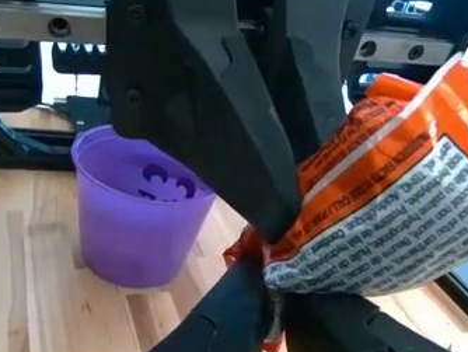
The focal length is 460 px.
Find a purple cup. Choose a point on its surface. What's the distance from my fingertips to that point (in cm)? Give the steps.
Where the fingertips would meet: pixel (278, 271), depth: about 10.9 cm
Purple cup: pixel (143, 201), depth: about 38.5 cm
Ahead = object depth - fingertip depth = 38.5 - 10.9 = 27.6 cm
Right of the fingertips: about -8.7 cm
Down from the fingertips: about -1.2 cm
Straight-line distance = sqrt(ahead^2 + right^2 + down^2) = sqrt(27.6^2 + (-8.7)^2 + (-1.2)^2) = 29.0 cm
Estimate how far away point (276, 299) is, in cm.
9.2
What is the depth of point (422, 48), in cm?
16.4
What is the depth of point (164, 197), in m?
0.517
